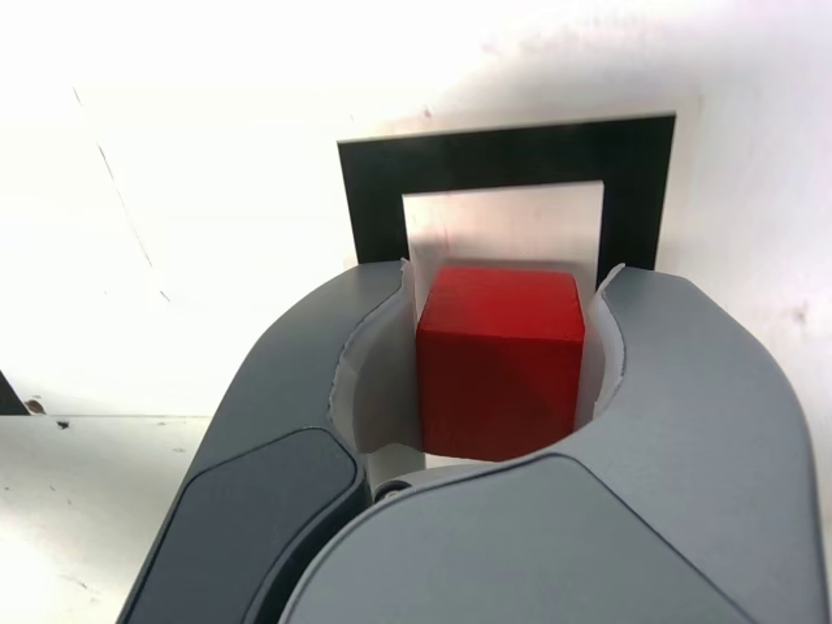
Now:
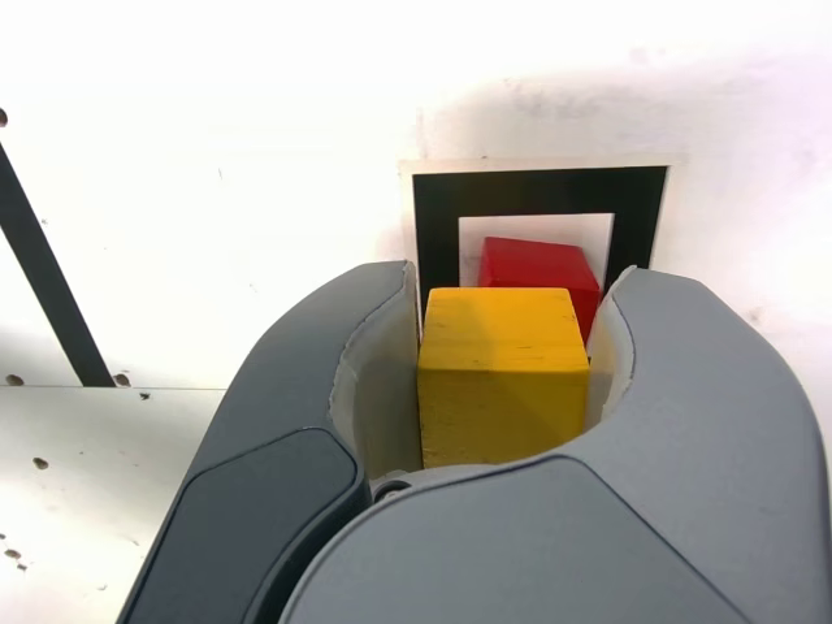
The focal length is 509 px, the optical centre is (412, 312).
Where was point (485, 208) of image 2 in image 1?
[436, 182]
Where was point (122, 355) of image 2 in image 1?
[30, 378]
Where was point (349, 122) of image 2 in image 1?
[249, 77]
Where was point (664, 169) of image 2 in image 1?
[672, 119]
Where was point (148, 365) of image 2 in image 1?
[61, 389]
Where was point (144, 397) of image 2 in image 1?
[63, 426]
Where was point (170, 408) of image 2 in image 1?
[95, 438]
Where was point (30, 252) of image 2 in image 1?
out of view
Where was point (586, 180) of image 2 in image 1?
[566, 138]
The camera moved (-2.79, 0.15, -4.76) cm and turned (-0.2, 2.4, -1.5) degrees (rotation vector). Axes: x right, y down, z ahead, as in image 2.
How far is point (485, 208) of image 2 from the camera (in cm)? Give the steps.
Match in image 1: (436, 182)
Lens distortion: small
Without the rotation = (436, 182) rotated by (0.2, -2.4, 1.5) degrees = (418, 181)
Disparity in x = 418 - 485 = -67 px
Pixels from centre = 418 - 412 = 6 px
Depth = (focal length * move right - pixels from centre * move ahead) / disparity = (509 * (-2.79) - 6 * (-4.76)) / (-67) = (-1420.11 - (-28.56)) / (-67) = -1391.55 / (-67) = 20.8 cm
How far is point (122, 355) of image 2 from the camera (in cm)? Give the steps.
Match in image 1: (30, 378)
Lens distortion: small
Without the rotation = (30, 378) rotated by (0.2, -2.4, 1.5) degrees = (-6, 368)
Disparity in x = -6 - 122 = -128 px
Pixels from centre = -6 - 412 = -418 px
Depth = (focal length * move right - pixels from centre * move ahead) / disparity = (509 * (-2.79) - (-418) * (-4.76)) / (-128) = (-1420.11 - 1989.68) / (-128) = -3409.79 / (-128) = 26.6 cm
